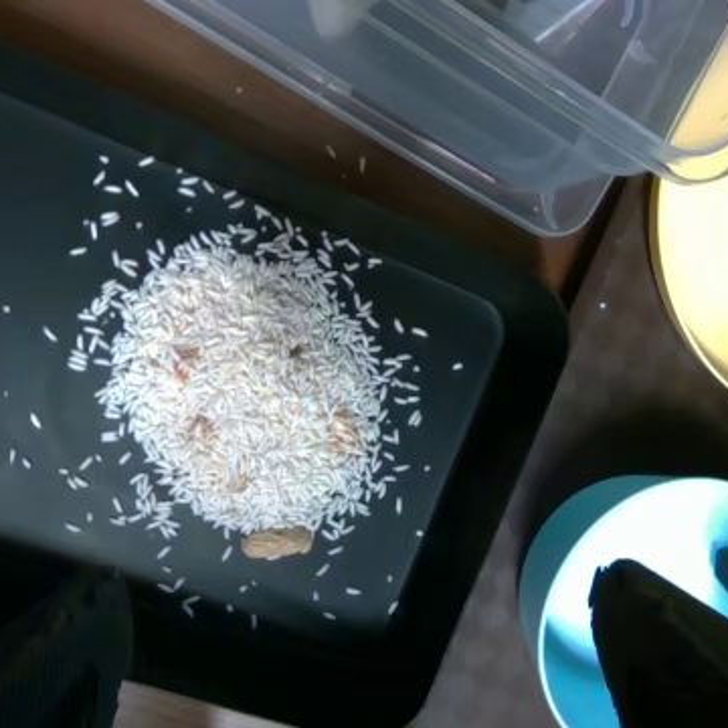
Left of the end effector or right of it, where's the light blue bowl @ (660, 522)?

right

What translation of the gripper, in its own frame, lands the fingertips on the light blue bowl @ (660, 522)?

Right: 12.5 centimetres; down: 10.4 centimetres; forward: 14.2 centimetres.

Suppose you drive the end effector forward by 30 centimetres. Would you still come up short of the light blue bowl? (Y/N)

N.

